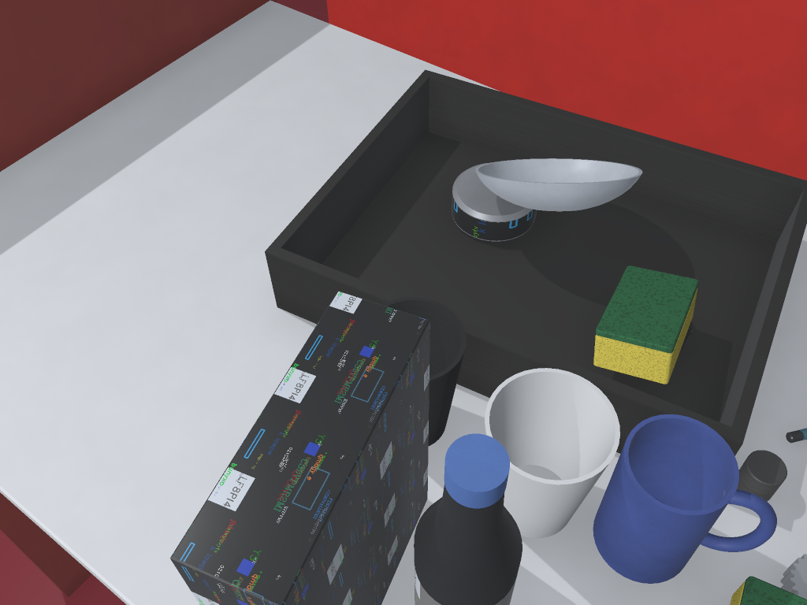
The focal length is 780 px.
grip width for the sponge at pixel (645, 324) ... 64 mm
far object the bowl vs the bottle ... the bowl
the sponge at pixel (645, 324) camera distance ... 612 mm
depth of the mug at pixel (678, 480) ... 557 mm
